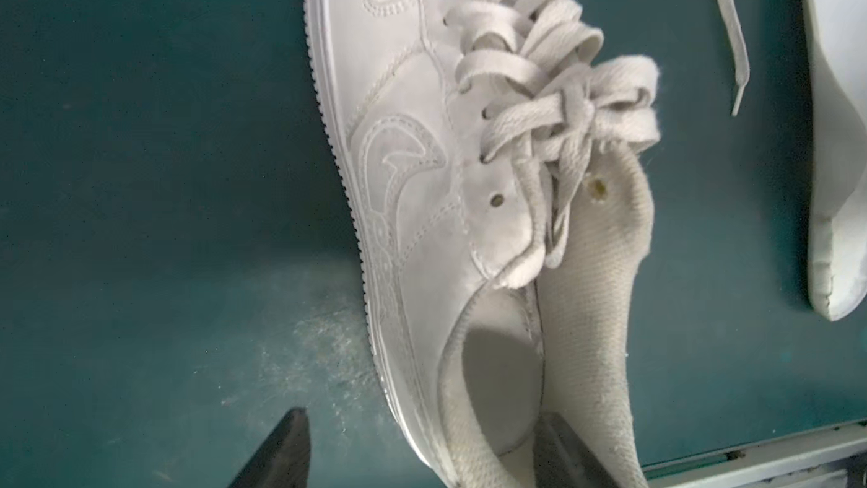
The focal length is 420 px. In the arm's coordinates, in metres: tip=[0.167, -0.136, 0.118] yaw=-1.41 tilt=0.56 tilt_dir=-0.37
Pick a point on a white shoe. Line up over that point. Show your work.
White shoe: pixel (414, 101)
Spot straight below the gripper: (386, 373)
Gap right in the image ≈ 0.011 m
Gap up in the image ≈ 0.084 m
Image right, in the arm's axes = (cos(yaw), sin(yaw)) = (cos(-1.41), sin(-1.41)) = (0.160, -0.987)
Image up, in the arm's axes = (-sin(yaw), cos(yaw)) = (0.987, 0.160)
Move = gap right × image right + gap up × image up = 0.011 × (0.160, -0.987) + 0.084 × (0.987, 0.160) = (0.085, 0.003) m
Target = tip + move = (0.167, -0.136) + (0.085, 0.003) = (0.252, -0.133) m
Distance to move = √(0.085² + 0.003²) = 0.085 m
Lined up already (within 0.02 m)? 0.085 ≥ 0.02, so no
